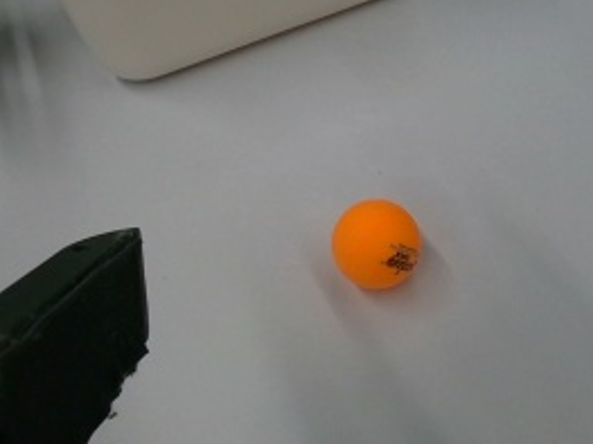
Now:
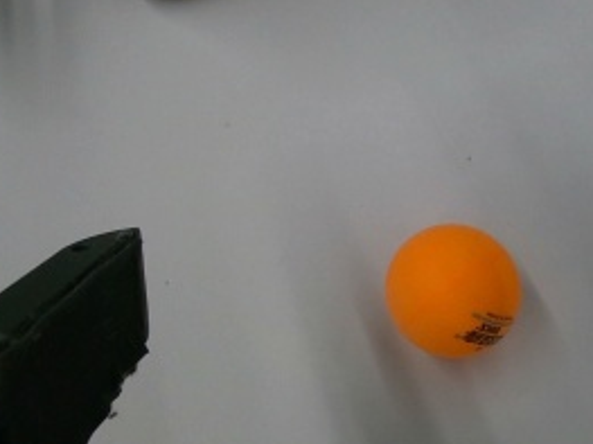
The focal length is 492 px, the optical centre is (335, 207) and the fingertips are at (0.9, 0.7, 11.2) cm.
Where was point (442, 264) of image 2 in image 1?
[364, 220]
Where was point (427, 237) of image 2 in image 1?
[352, 210]
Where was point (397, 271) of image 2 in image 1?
[337, 235]
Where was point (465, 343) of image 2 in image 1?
[388, 268]
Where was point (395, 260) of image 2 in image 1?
[335, 230]
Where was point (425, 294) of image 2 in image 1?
[354, 242]
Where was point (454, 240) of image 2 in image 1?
[371, 205]
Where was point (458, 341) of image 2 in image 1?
[383, 266]
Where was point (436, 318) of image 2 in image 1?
[365, 254]
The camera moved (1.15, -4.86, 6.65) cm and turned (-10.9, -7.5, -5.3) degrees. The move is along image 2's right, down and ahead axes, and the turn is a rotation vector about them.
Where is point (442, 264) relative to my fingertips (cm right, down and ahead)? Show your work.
Same point in image 1: (364, 220)
Lens distortion: small
Without the rotation = (364, 220) rotated by (10.9, 7.5, 5.3) degrees = (433, 131)
Shift in y = 131 - 264 = -133 px
Pixels from centre = 131 - 207 = -76 px
Depth = (focal length * move down - pixels from centre * move ahead) / shift = (492 * (-4.86) - (-76) * 6.65) / (-133) = (-2391.12 - (-505.4)) / (-133) = -1885.72 / (-133) = 14.2 cm
Right of the camera = (x - centre x) * depth / focal length = (442 - 335) * 14.2 / 492 = 3.1 cm
Down from the camera = (y - centre y) * depth / focal length = (264 - 207) * 14.2 / 492 = 1.6 cm
Offset = (right, down, depth) - fingertips = (3.1, 1.6, 14.2) - (0.9, 0.7, 11.2) = (2.2, 0.9, 3.0) cm
Between the fingers? no
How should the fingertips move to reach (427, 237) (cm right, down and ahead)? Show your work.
Same point in image 1: (352, 210)
Lens distortion: small
Without the rotation = (352, 210) rotated by (10.9, 7.5, 5.3) degrees = (422, 119)
Shift in y = 119 - 237 = -118 px
Pixels from centre = 119 - 207 = -88 px
Depth = (focal length * move down - pixels from centre * move ahead) / shift = (492 * (-4.86) - (-88) * 6.65) / (-118) = (-2391.12 - (-585.2)) / (-118) = -1805.92 / (-118) = 15.3 cm
Right of the camera = (x - centre x) * depth / focal length = (427 - 335) * 15.3 / 492 = 2.9 cm
Down from the camera = (y - centre y) * depth / focal length = (237 - 207) * 15.3 / 492 = 0.9 cm
Offset = (right, down, depth) - fingertips = (2.9, 0.9, 15.3) - (0.9, 0.7, 11.2) = (2.0, 0.2, 4.1) cm
Between the fingers? no
